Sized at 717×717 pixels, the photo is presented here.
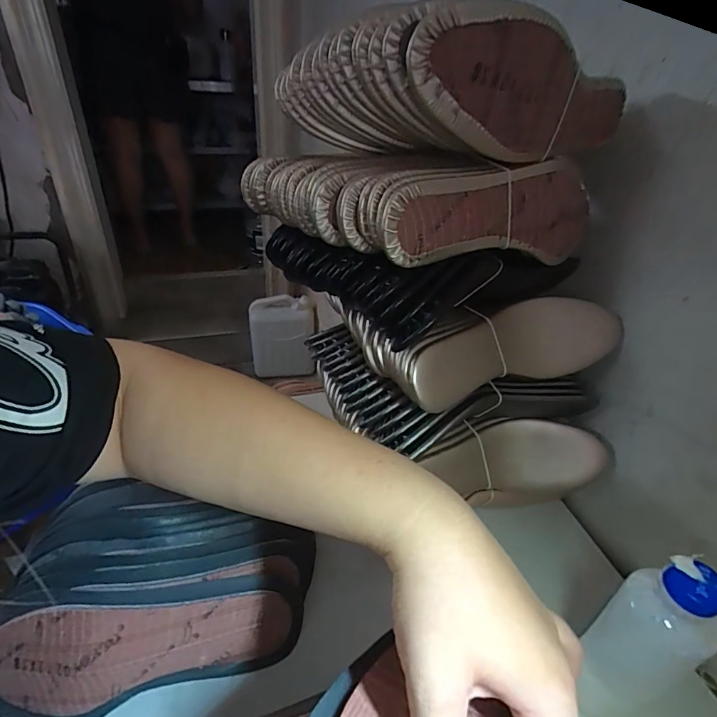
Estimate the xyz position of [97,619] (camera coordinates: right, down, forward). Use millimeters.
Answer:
(-196, 196, 332)

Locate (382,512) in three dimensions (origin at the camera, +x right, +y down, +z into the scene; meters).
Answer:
(0.011, 0.073, 0.210)

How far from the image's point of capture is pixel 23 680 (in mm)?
335

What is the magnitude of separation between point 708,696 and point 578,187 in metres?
0.434

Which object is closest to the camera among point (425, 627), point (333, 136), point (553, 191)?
point (425, 627)

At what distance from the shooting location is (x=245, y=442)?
243 millimetres

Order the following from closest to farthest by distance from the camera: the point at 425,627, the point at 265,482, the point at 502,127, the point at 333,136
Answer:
the point at 425,627, the point at 265,482, the point at 502,127, the point at 333,136

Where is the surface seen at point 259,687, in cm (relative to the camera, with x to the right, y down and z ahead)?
(-8.3, 27.4, 36.8)

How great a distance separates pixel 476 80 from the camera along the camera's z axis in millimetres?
250

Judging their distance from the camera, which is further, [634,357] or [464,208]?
[634,357]

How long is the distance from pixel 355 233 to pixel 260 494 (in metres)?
0.180

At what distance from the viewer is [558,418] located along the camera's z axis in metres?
0.458

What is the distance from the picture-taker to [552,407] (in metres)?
0.438

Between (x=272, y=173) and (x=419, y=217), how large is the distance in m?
0.157

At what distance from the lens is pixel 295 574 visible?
401mm

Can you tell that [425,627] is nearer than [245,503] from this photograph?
Yes

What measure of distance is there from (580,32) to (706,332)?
30.4 centimetres

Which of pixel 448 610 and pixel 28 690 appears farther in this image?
pixel 28 690

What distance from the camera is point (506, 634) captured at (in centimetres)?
18.1

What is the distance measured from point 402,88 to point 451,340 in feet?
0.593

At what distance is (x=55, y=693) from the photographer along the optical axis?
13.07 inches

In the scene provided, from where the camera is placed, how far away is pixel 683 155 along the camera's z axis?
347 millimetres

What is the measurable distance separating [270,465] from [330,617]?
240mm
